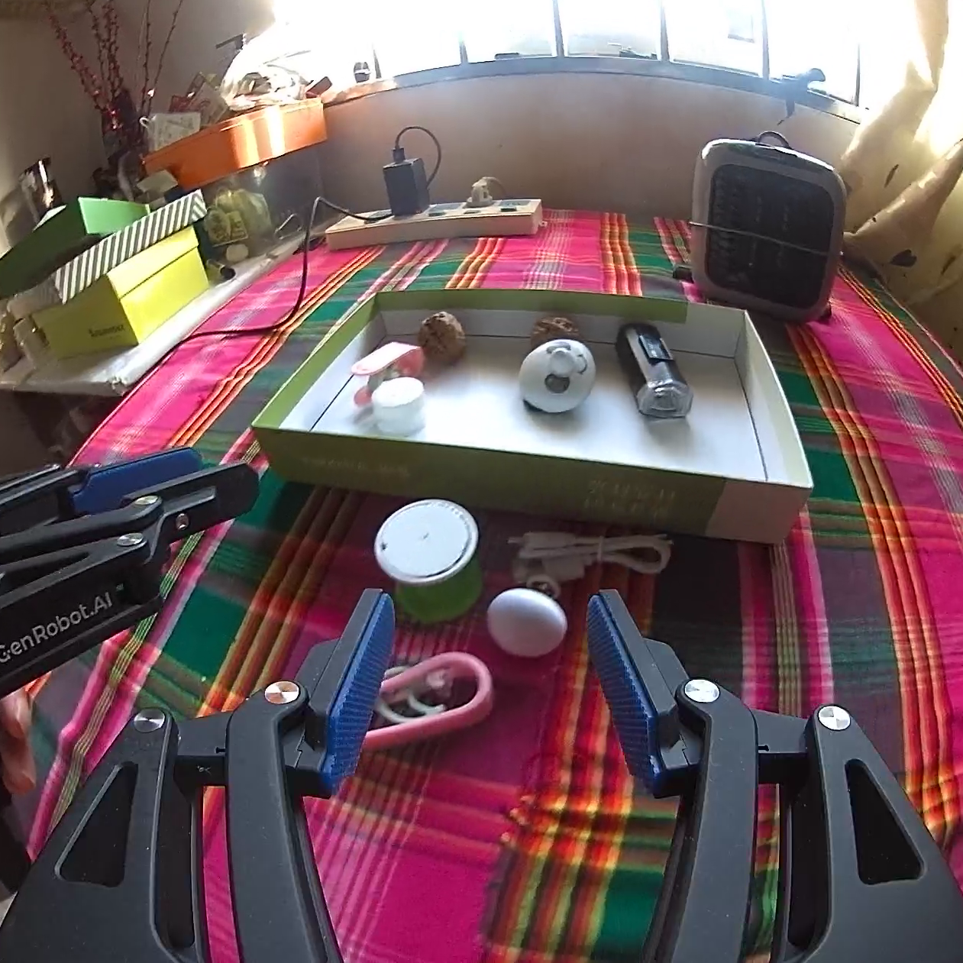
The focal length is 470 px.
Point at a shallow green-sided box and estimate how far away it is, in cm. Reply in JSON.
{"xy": [563, 457], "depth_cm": 16.3}
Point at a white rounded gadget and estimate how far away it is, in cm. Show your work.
Pixel: (559, 371)
Edges: (518, 376), (595, 376)
Span in the image = 595 − 518 = 77 px
True span ≈ 3.9 cm
Distance from the camera = focal length × true span / span in the image = 470 × 3.9 / 77 = 23.8 cm
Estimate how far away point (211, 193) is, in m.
0.502
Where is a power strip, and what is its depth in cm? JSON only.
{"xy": [512, 216], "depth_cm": 44.1}
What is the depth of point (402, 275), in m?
0.402
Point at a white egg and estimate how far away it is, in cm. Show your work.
Pixel: (525, 619)
Edges: (490, 605), (561, 641)
Span in the image = √((561 − 490)² + (641 − 605)²) = 80 px
True span ≈ 2.6 cm
Distance from the camera = focal length × true span / span in the image = 470 × 2.6 / 80 = 15.3 cm
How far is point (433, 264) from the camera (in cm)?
41.2
